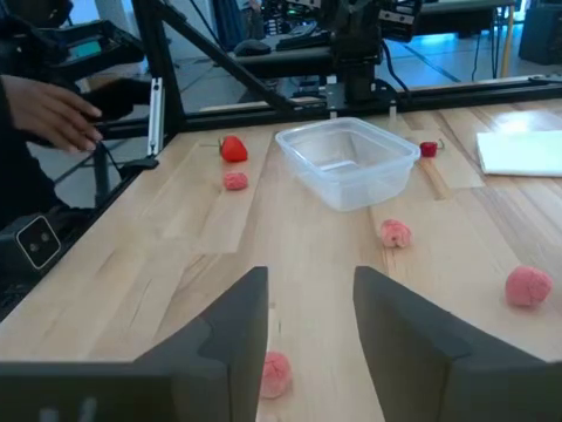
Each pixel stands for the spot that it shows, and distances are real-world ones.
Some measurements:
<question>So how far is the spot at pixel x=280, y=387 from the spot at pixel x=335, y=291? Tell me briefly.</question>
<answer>About 0.10 m, straight-line.</answer>
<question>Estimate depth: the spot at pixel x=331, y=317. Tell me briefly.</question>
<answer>The spot at pixel x=331, y=317 sits about 0.29 m away.</answer>
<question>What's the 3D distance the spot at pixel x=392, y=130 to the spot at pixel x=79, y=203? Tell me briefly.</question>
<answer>Somewhere around 0.50 m.</answer>
